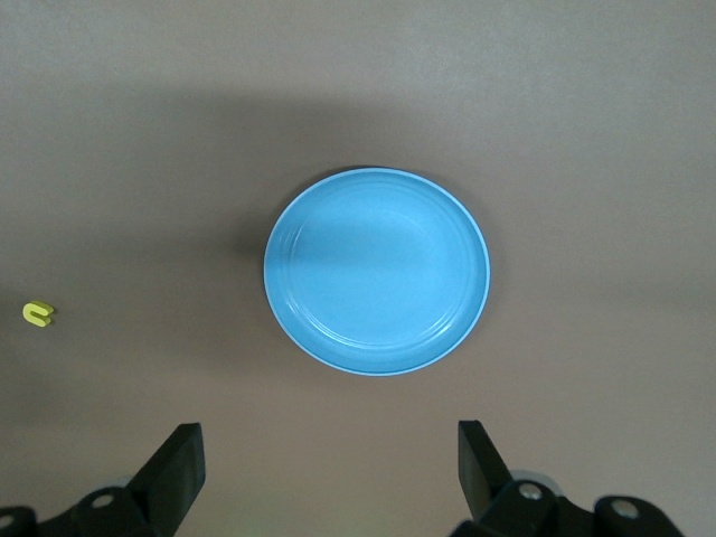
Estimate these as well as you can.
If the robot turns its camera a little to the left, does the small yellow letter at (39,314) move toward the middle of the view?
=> Yes.
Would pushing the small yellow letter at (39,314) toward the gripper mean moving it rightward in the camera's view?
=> Yes.
